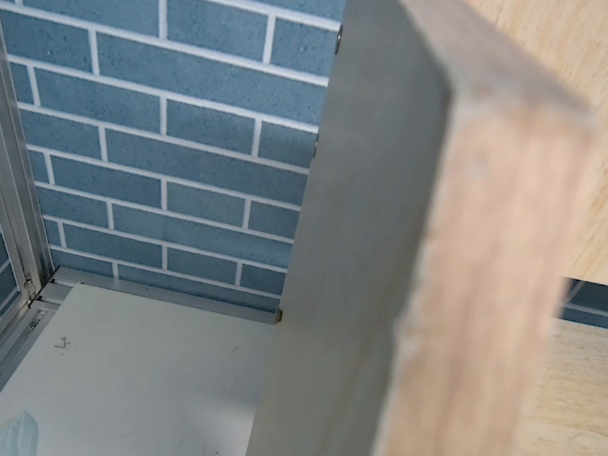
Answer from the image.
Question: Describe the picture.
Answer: A blurry wood-toned board stands close to the camera, with a pale flat surface, metal framing and a blue brick-patterned backing behind it.

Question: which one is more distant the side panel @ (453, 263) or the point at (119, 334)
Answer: The point at (119, 334)

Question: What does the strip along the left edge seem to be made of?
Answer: It seems to be made of silvery metal.

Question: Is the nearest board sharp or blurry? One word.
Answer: Blurry

